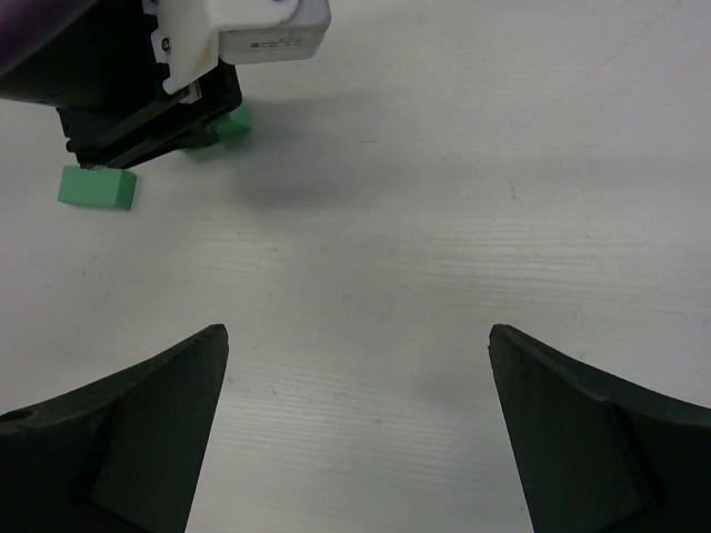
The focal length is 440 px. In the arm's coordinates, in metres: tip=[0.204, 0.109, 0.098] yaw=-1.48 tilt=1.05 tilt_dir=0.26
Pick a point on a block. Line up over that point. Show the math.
Block: pixel (109, 188)
Where the gripper would land: (418, 330)
Gap right in the image ≈ -0.223 m
Gap up in the image ≈ 0.106 m
Image right, in the arm's axes = (cos(yaw), sin(yaw)) = (cos(-1.48), sin(-1.48)) = (0.091, -0.996)
Image up, in the arm's axes = (-sin(yaw), cos(yaw)) = (0.996, 0.091)
Move = gap right × image right + gap up × image up = -0.223 × (0.091, -0.996) + 0.106 × (0.996, 0.091) = (0.085, 0.232) m
Goal = tip + move = (0.204, 0.109) + (0.085, 0.232) = (0.289, 0.341) m
Length of the move = √(0.085² + 0.232²) = 0.247 m
Lined up already (within 0.02 m)? 0.247 ≥ 0.02, so no
